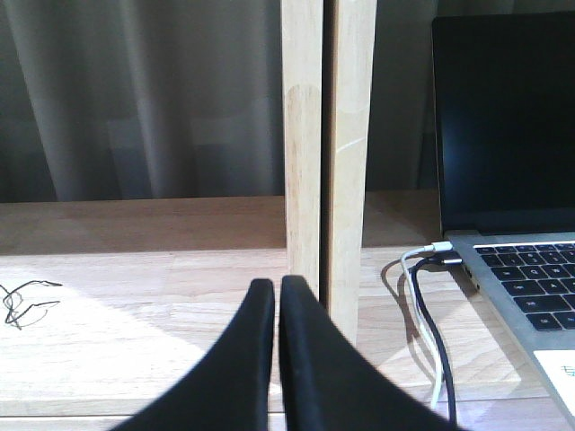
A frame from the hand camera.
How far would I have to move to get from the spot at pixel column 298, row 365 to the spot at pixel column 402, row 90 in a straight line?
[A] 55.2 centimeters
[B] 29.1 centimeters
A
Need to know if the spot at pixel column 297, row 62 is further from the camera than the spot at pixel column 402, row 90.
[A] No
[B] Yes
A
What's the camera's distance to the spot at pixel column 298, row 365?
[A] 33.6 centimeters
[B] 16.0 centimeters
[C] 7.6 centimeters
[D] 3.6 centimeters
C
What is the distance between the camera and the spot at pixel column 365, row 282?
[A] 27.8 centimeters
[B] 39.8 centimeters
B
